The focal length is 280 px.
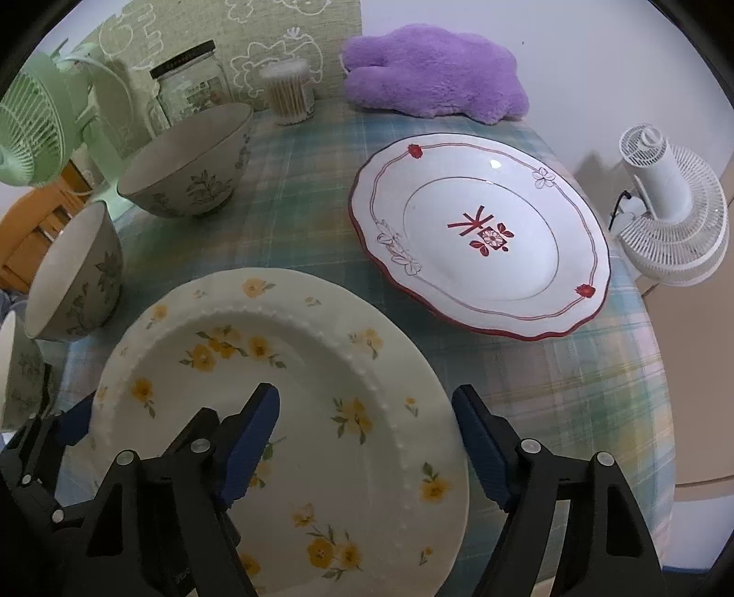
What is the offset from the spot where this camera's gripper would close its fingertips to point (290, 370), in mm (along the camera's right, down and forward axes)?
(-38, -9, 4)

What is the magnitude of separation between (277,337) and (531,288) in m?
0.150

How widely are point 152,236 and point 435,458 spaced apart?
0.934 feet

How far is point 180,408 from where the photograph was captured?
0.419 ft

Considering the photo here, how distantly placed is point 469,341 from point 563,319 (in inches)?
2.13

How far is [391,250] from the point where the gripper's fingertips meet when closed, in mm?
72

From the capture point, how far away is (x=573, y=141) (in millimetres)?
345

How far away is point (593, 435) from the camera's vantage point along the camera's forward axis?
0.380ft

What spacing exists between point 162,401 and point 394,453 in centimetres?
12.9

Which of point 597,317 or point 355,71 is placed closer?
point 597,317

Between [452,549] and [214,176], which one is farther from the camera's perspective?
[214,176]

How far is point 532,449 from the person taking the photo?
0.069 m

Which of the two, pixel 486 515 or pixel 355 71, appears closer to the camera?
pixel 486 515

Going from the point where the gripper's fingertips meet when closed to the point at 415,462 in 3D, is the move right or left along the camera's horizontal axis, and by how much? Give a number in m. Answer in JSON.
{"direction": "right", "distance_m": 0.018}

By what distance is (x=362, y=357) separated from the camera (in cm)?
11.6

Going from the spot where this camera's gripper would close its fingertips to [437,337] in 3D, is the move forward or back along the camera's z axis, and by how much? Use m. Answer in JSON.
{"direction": "forward", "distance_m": 0.022}

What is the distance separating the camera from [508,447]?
0.238 ft

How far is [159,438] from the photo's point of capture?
0.118m

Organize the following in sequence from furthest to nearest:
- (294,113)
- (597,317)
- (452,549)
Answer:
(294,113)
(597,317)
(452,549)

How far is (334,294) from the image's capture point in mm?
128

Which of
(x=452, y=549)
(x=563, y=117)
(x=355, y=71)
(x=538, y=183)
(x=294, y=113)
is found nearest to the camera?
(x=452, y=549)

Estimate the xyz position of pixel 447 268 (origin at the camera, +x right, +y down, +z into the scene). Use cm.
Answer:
(5.0, -2.7, 16.3)

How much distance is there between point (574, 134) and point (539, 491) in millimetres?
579

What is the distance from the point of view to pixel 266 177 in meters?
0.223

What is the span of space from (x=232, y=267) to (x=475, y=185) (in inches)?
7.53

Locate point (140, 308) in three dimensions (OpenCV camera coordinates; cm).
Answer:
(-17.6, -0.5, 17.1)

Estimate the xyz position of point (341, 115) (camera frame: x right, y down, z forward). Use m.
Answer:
(-0.027, -0.233, 0.271)
